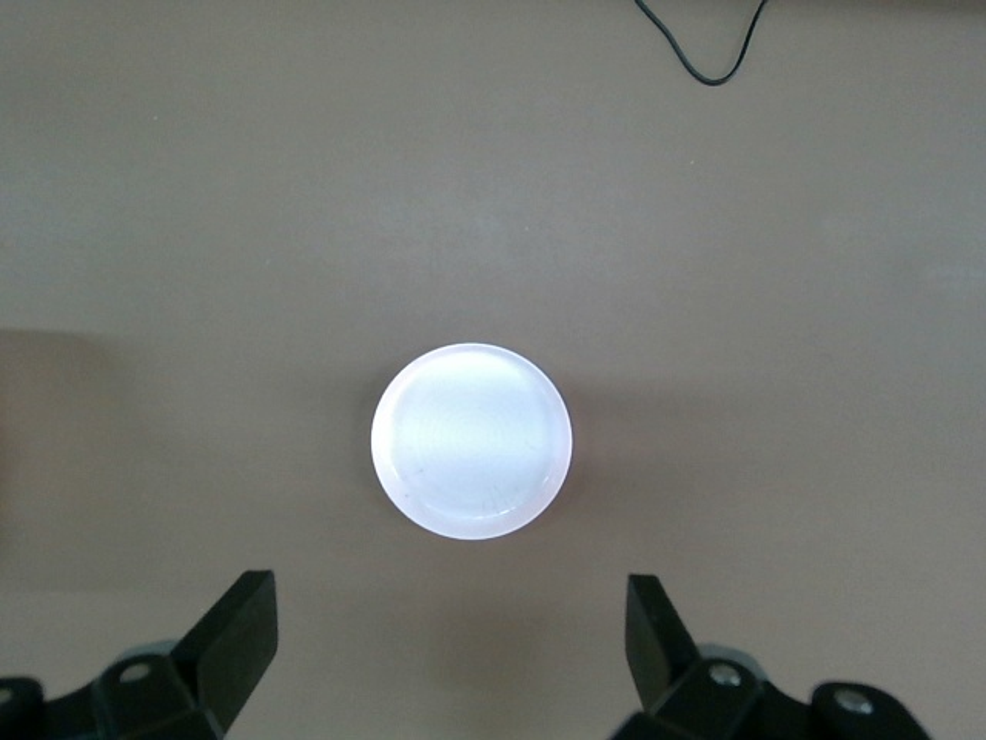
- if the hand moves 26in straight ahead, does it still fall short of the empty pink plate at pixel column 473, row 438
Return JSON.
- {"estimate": false}
